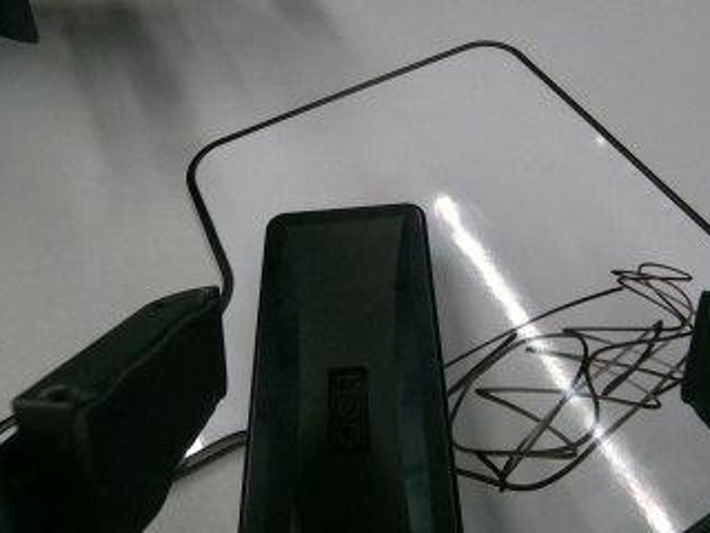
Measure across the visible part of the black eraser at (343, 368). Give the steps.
Actual size ≈ 4.8 cm
Endpoints: (254, 368), (440, 368)
Size in pixels = 440 - 254 = 186 px
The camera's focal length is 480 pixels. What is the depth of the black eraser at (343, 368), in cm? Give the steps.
Distance from the camera = focal length × actual size / size in pixels = 480 × 4.8 / 186 = 12.4 cm
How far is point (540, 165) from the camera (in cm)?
19.3
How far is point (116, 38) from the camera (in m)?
0.257
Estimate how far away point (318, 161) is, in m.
0.201
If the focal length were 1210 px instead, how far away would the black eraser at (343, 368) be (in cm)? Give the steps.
Distance from the camera = focal length × actual size / size in pixels = 1210 × 4.8 / 186 = 31.2 cm
